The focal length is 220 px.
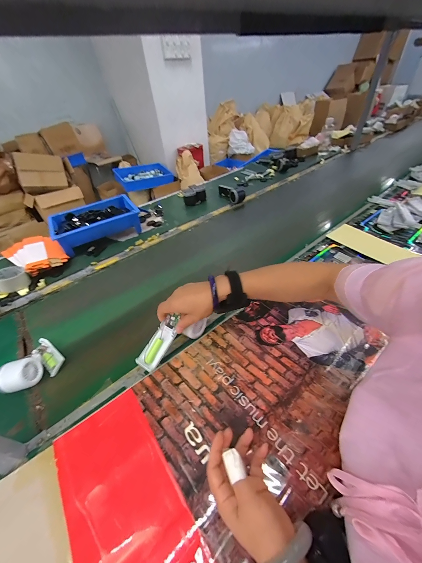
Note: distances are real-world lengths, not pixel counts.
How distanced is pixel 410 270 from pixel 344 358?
0.25m

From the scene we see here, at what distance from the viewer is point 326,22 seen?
0.74 m

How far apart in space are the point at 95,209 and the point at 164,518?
978mm

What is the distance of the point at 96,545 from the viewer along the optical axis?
0.28 metres

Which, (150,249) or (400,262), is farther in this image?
(150,249)

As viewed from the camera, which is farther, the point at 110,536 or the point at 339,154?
the point at 339,154

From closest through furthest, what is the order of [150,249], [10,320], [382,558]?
1. [382,558]
2. [10,320]
3. [150,249]

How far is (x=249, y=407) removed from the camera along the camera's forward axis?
39.0 cm

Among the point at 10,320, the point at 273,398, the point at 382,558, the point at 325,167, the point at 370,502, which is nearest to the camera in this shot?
the point at 382,558

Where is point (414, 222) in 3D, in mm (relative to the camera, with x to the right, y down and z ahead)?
(652, -190, 709)

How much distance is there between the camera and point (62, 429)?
39.1 cm

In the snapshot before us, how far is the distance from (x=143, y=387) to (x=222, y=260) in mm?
640

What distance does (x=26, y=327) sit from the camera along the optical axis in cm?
57.8

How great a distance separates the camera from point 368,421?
10.81 inches

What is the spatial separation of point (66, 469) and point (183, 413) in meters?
0.19

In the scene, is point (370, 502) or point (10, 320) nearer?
point (370, 502)

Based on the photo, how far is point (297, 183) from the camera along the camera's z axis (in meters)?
1.15

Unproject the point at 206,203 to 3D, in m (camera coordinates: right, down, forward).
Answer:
(-0.024, -0.373, 1.054)

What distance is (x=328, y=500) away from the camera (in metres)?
0.30

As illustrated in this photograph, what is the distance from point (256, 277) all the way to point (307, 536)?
323mm

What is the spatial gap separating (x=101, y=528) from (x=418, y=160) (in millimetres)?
1977

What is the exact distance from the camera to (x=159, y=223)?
0.91 metres

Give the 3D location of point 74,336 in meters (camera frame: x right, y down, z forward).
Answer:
(-0.369, 0.148, 0.597)
